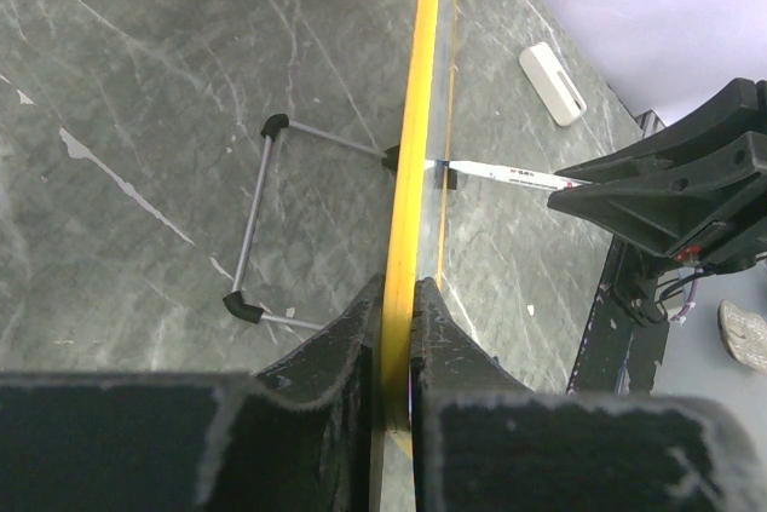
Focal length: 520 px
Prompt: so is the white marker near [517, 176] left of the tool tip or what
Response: no

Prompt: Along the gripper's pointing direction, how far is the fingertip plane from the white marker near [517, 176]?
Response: 14.8 centimetres

